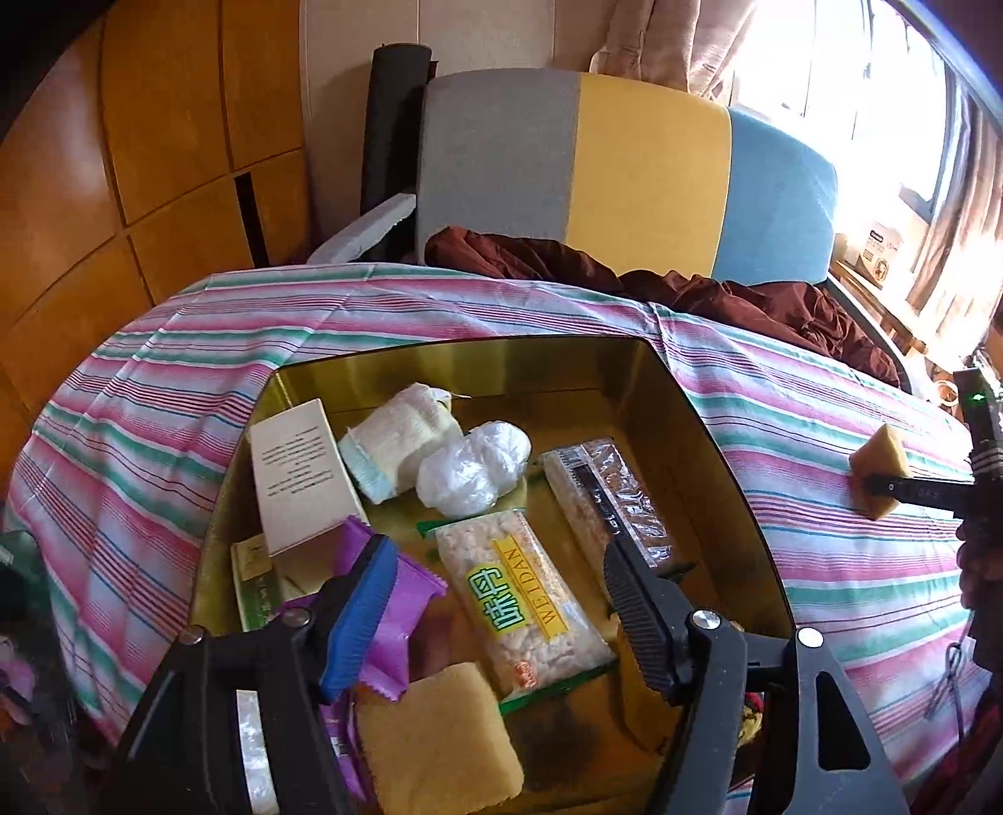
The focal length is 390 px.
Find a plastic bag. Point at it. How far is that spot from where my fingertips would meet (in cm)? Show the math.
Where the fingertips would meet: at (498, 538), depth ≈ 13.1 cm
Plastic bag: at (468, 474), depth ≈ 20.3 cm
Forward = object depth - fingertip depth = 20.3 - 13.1 = 7.2 cm
Right of the fingertips ≈ -1.6 cm
Down from the fingertips ≈ -1.6 cm
Total distance = √(forward² + right² + down²) = √(7.2² + (-1.6)² + (-1.6)²) = 7.5 cm
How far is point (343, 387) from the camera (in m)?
0.263
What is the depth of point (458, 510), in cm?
20.2
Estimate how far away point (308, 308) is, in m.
0.394
